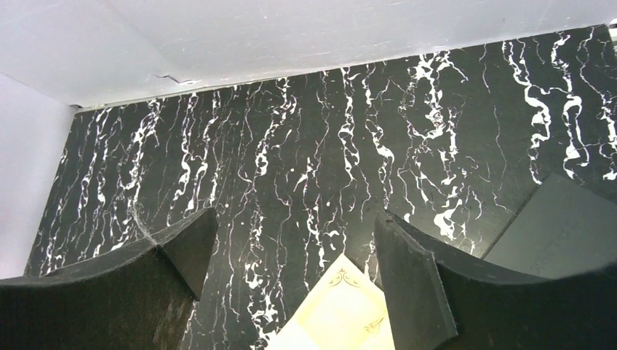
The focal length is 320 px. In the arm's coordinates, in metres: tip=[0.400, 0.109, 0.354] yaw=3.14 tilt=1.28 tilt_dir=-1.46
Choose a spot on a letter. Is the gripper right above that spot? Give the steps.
Letter: at (342, 313)
Where the gripper would land: (386, 273)
Gap right in the image ≈ -0.062 m
Gap up in the image ≈ -0.051 m
Image right, in the arm's axes = (cos(yaw), sin(yaw)) = (cos(3.14), sin(3.14)) = (-1.000, 0.002)
Image up, in the arm's axes = (-sin(yaw), cos(yaw)) = (-0.002, -1.000)
Move = gap right * image right + gap up * image up = -0.062 * (-1.000, 0.002) + (-0.051) * (-0.002, -1.000) = (0.062, 0.051) m
Goal = tip + move = (0.400, 0.109) + (0.062, 0.051) = (0.462, 0.160) m
Distance to move = sqrt(0.062^2 + 0.051^2) = 0.080 m
Lined up (within 0.02 m)? 0.080 >= 0.02, so no
